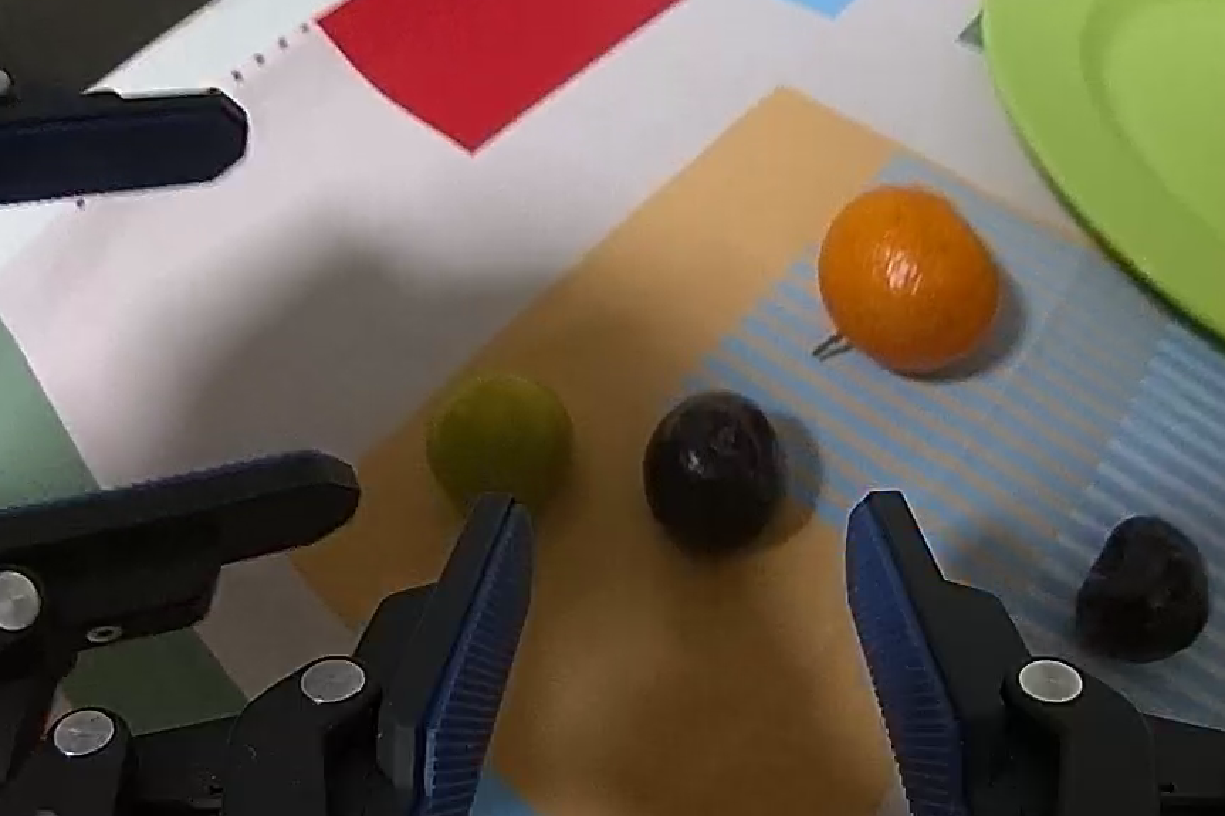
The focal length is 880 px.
[request] Which half of the picture would contain the small orange fruit at column 907, row 280, right or left, after a flip that keeps the top and bottom edges where they are?
[reply] left
[request] If a laser pointer's dot moved from the yellow-green fruit at column 498, row 433 to the small orange fruit at column 907, row 280 on a screen displaying this picture, would it travel left or right?
[reply] right
[request] Would it be wrong to say the part of the lime-green plate at column 1168, row 56 is in the left half of the picture?
[reply] yes
